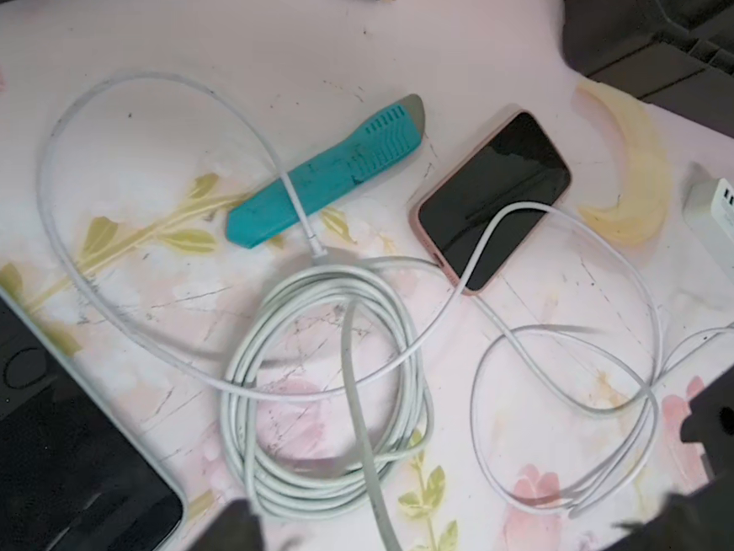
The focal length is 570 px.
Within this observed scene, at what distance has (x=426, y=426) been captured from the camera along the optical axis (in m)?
0.383

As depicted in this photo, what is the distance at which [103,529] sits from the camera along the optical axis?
299 millimetres

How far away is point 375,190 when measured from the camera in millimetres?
386

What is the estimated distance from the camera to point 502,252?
408 mm

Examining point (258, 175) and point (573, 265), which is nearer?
point (258, 175)

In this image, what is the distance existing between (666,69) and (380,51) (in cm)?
25.2

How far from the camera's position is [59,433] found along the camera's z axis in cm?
29.5

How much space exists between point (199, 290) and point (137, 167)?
7.1 centimetres

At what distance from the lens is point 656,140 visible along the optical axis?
1.698 ft

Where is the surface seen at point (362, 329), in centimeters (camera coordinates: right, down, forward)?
(0.0, 3.0, 37.0)

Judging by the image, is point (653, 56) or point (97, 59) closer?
point (97, 59)

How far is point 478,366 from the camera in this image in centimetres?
40.3

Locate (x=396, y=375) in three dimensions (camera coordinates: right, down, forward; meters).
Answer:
(0.022, 0.058, 0.378)

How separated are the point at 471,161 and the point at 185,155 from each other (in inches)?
7.60

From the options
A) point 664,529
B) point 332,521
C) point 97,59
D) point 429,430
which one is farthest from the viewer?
point 429,430

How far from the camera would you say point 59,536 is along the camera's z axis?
0.956 ft

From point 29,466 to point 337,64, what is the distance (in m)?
0.266

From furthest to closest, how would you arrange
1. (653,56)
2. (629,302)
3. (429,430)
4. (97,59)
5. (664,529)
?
(629,302) > (653,56) > (429,430) > (97,59) > (664,529)

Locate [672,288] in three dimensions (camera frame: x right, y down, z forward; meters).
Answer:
(0.289, 0.011, 0.500)

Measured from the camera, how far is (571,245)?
0.454 metres

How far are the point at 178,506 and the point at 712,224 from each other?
487 millimetres

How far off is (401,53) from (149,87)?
0.171m

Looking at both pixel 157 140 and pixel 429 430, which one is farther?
pixel 429 430
